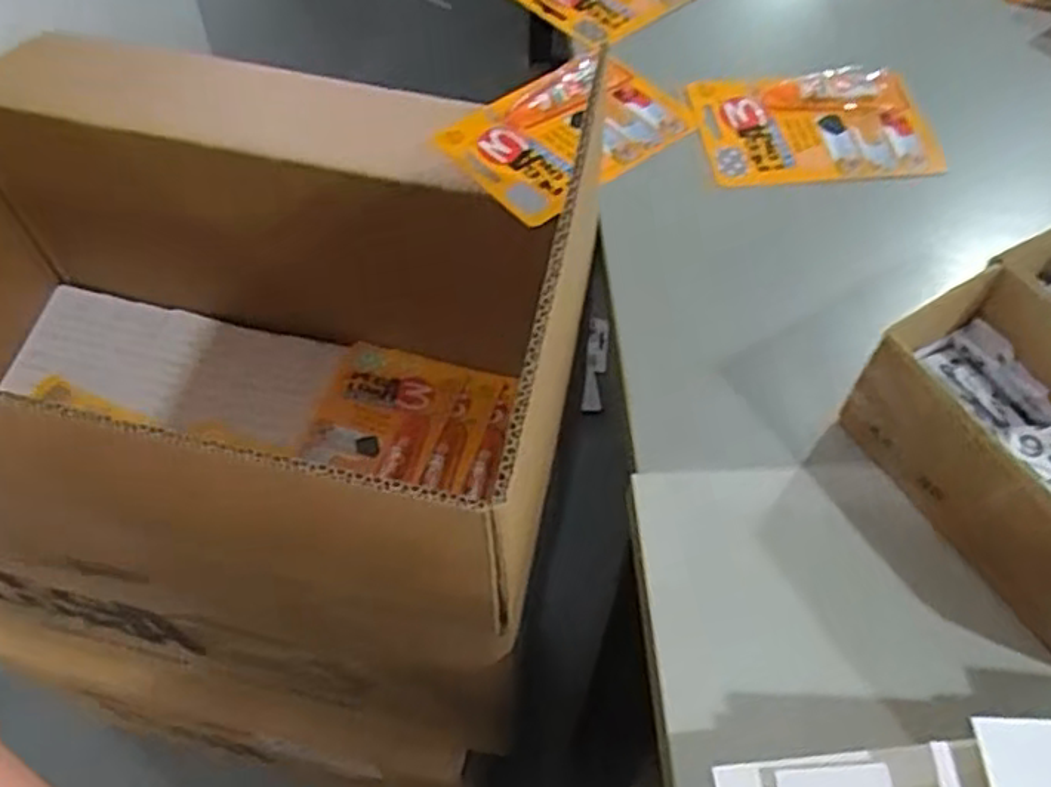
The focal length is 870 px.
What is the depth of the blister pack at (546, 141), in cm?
57.9
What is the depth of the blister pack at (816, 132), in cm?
58.8
